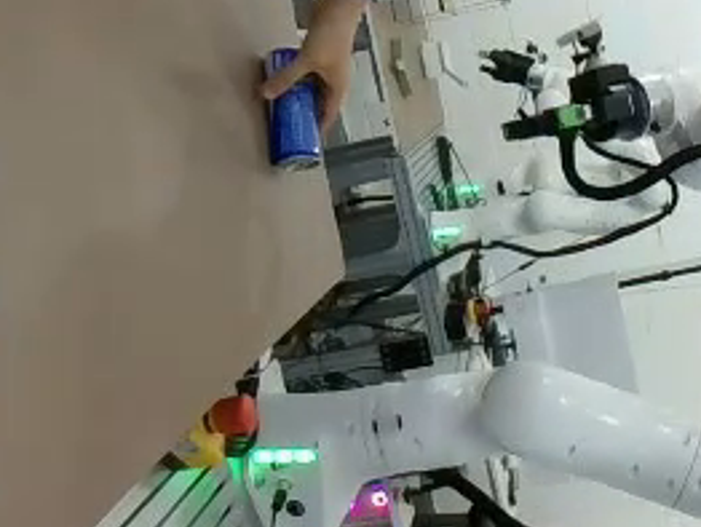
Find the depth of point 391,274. Roughly 3.3 meters
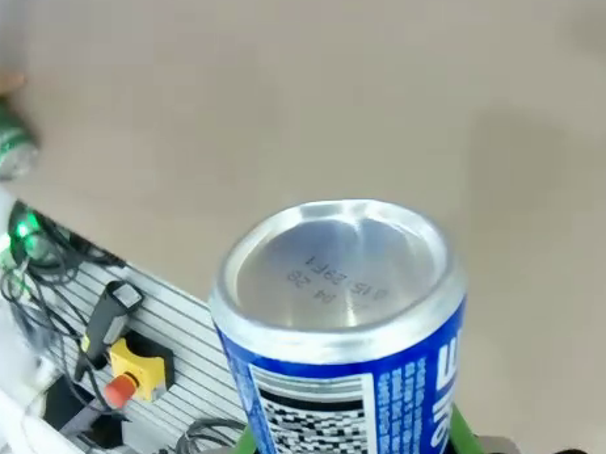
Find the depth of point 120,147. Roughly 0.3 meters
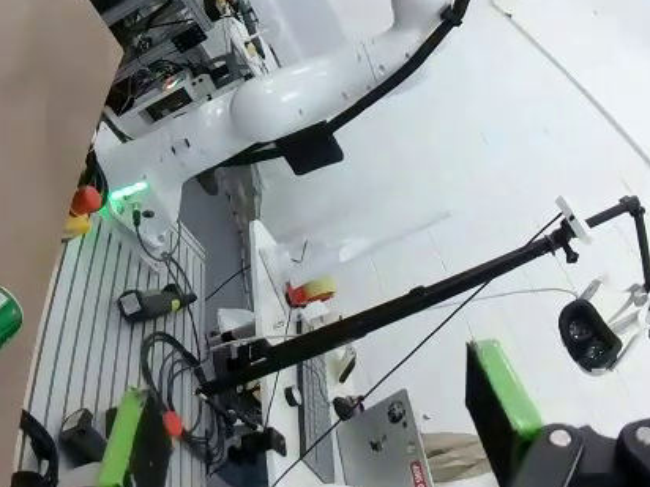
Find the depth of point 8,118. Roughly 0.6 meters
